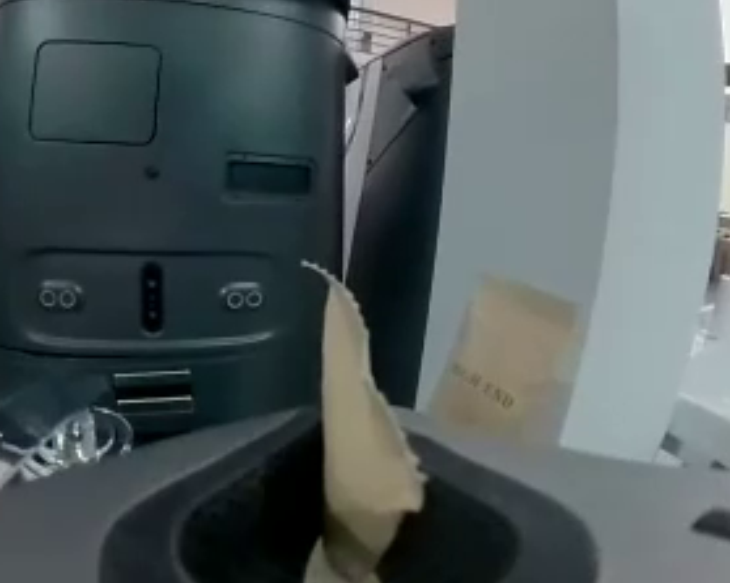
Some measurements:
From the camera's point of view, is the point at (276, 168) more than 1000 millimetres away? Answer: No.
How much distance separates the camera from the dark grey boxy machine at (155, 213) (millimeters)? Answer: 424 millimetres.
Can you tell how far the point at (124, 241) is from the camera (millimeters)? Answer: 419 millimetres.
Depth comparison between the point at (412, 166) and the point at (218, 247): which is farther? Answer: The point at (412, 166).
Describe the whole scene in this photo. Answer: A strip of tan, paper-like material with a jagged edge stands upright in a dark recess of a grey surface in the foreground. Behind it on the left is a large dark grey machine with a square panel and pairs of round fittings, with some clear, shiny material near its base. To the right is a pale upright column with a piece of brown paper or cardboard against it, and another dark panel stands between the column and the machine.
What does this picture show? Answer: It shows a torn-looking tan strip sticking up from a dark recess in a grey object, with a dark grey machine and a pale column behind it.
